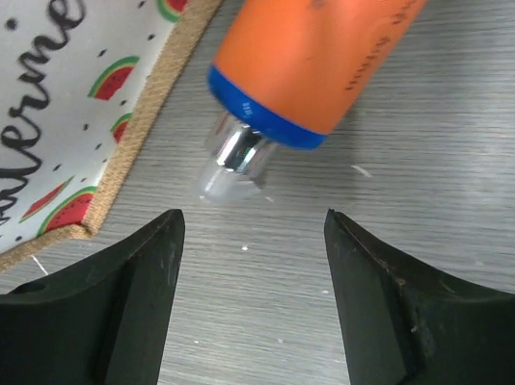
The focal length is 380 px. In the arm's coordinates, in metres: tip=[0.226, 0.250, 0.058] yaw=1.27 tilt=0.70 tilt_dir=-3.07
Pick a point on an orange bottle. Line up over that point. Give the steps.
Orange bottle: at (332, 4)
Where the gripper would land: (282, 189)
Error right in the picture ~ 0.029 m
Error up in the picture ~ 0.076 m
Picture right, in the arm's axes = (cos(yaw), sin(yaw)) = (cos(1.27), sin(1.27)) = (0.296, 0.955)
Picture up, in the arm's axes = (-sin(yaw), cos(yaw)) = (-0.955, 0.296)
Move = error right * picture right + error up * picture up = 0.029 * (0.296, 0.955) + 0.076 * (-0.955, 0.296) = (-0.064, 0.050) m
Goal = tip + move = (0.226, 0.250) + (-0.064, 0.050) = (0.162, 0.300) m
Length of the move = sqrt((-0.064)**2 + 0.050**2) = 0.081 m
Lined up already (within 0.02 m)? 0.081 >= 0.02, so no
